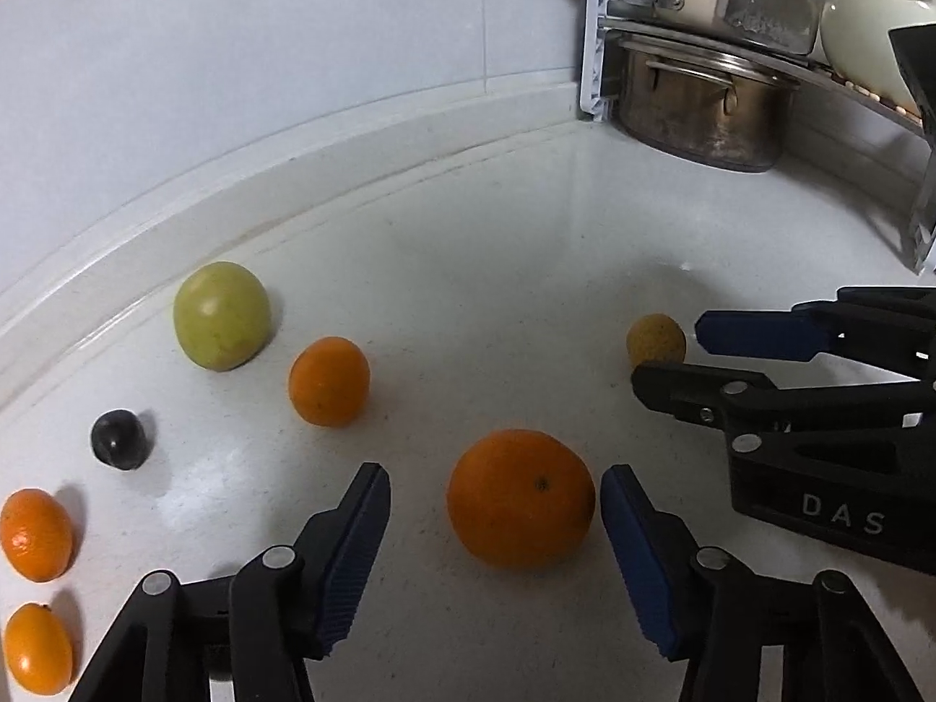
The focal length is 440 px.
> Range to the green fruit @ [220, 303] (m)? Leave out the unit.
0.161
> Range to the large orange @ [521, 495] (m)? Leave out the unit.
0.107
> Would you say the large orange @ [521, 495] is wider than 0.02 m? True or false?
True.
